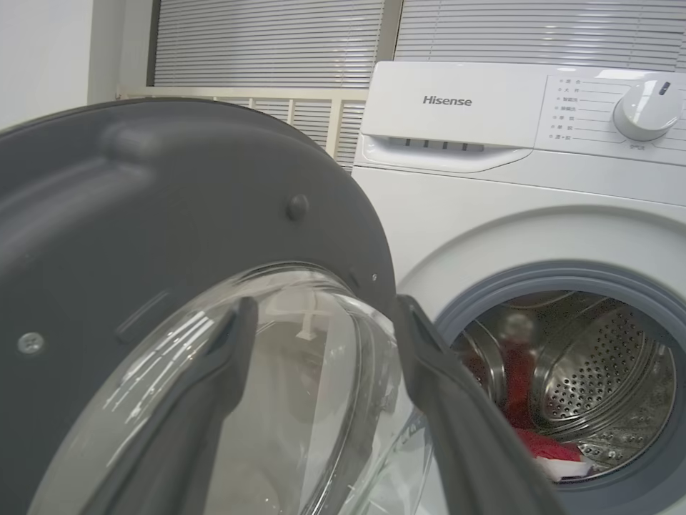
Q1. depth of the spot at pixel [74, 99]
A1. About 47.6in.

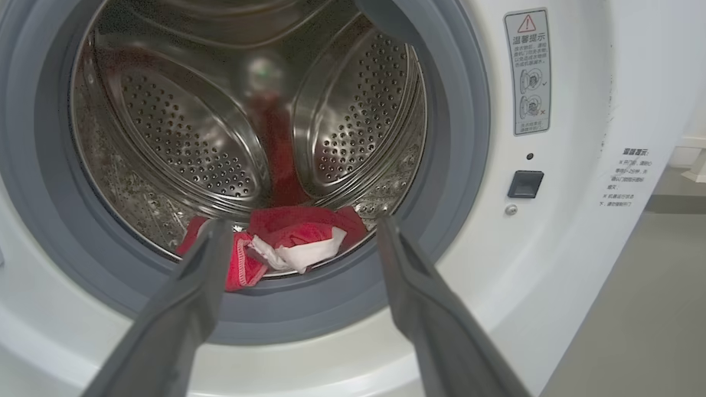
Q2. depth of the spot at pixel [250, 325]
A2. About 12.8in.

